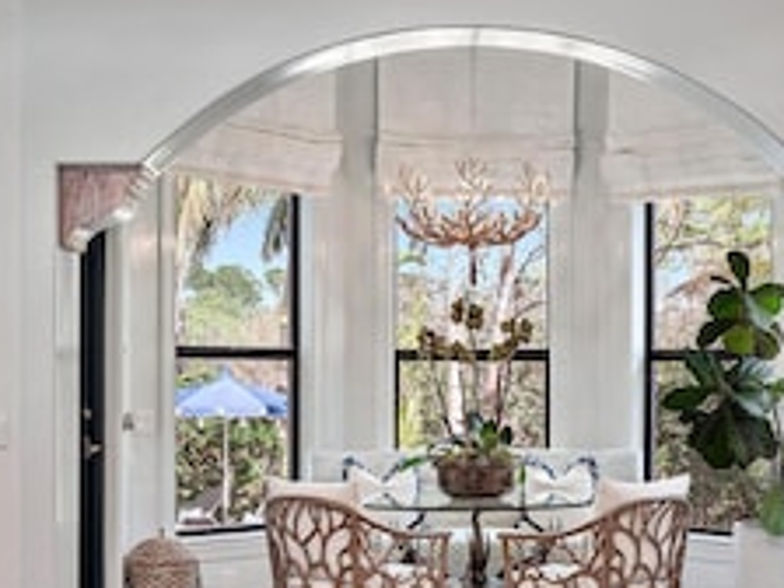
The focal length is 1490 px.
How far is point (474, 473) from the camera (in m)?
6.637
